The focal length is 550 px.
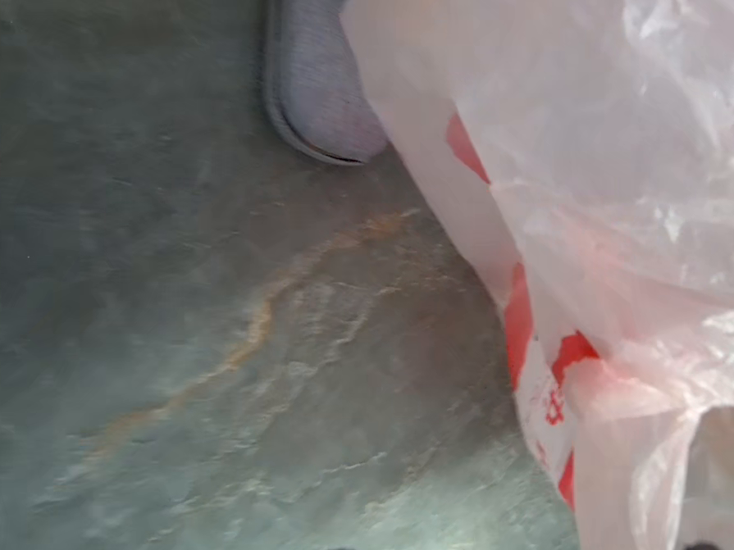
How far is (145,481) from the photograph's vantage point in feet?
0.792

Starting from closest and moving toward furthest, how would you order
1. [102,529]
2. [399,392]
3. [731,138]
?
[731,138] → [102,529] → [399,392]

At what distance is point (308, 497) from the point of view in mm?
261

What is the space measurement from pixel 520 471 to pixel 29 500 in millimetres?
217

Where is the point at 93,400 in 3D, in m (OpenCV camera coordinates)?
(-0.097, 0.044, 0.240)

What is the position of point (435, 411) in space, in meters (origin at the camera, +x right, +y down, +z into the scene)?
(0.038, 0.067, 0.293)

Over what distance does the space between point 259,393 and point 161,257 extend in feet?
0.218

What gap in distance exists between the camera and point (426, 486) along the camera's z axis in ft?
0.930

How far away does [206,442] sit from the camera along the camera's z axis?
0.825ft

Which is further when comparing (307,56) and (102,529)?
(307,56)

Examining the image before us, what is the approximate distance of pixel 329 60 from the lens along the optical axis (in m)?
0.265

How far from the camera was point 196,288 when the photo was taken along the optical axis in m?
0.260

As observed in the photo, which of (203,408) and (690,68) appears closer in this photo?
(690,68)

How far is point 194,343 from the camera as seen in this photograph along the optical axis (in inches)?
10.10

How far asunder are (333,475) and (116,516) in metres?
0.082

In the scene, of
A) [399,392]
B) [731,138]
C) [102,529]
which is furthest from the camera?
[399,392]

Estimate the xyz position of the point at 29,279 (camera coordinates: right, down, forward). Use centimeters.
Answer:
(-11.8, 0.1, 24.0)

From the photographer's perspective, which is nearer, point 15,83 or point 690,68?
point 690,68

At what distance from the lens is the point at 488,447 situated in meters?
0.301

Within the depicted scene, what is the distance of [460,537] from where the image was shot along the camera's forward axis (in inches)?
11.22

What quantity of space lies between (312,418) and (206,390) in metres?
0.046

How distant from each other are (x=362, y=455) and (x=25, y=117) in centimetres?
18.7

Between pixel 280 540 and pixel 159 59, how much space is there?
0.665 feet
